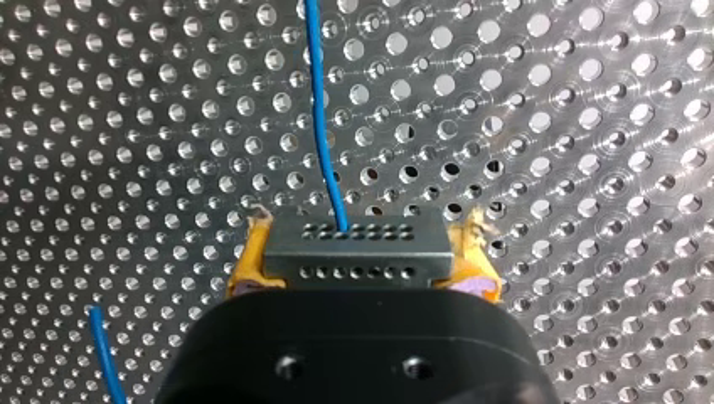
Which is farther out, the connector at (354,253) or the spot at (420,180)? Probably the spot at (420,180).
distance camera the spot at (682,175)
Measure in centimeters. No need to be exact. Close to 21 centimeters.
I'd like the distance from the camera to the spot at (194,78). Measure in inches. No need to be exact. Estimated at 10 inches.
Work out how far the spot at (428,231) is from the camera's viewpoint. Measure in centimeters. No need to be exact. Roughly 12 centimeters.
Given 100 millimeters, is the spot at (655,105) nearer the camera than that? nope
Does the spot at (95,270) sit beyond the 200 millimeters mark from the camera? yep
